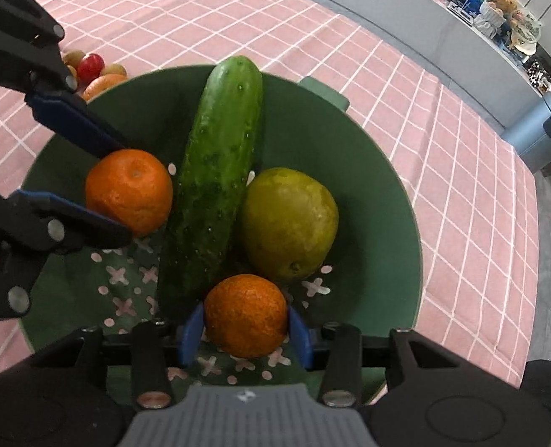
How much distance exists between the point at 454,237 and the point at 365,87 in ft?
0.608

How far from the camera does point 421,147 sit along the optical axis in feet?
0.997

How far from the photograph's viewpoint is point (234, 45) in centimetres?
29.4

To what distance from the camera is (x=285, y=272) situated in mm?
162

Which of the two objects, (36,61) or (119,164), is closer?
(36,61)

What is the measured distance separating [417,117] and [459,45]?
125.8 centimetres

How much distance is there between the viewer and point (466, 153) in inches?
13.01

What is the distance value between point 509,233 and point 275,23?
1.249 feet

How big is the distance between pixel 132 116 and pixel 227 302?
115 mm

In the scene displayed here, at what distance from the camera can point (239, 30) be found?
0.310 metres

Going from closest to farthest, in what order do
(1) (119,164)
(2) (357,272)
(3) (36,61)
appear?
(3) (36,61)
(1) (119,164)
(2) (357,272)

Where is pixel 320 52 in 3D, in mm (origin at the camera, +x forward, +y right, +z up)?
(328, 55, 201)

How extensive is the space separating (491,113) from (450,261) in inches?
58.65

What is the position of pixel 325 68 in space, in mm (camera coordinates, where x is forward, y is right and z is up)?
(316, 58, 172)

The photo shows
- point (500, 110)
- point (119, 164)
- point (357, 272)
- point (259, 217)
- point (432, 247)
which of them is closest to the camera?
point (119, 164)

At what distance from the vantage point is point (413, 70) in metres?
0.378

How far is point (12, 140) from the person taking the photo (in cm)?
18.7

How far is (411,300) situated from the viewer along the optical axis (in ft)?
0.445

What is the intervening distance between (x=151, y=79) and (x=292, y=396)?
162mm

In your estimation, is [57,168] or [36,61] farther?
[57,168]

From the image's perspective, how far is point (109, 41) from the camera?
0.842 feet

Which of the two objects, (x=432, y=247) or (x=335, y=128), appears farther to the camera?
(x=432, y=247)

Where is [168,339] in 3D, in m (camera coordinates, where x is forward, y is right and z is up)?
(0.091, -0.034, -0.037)
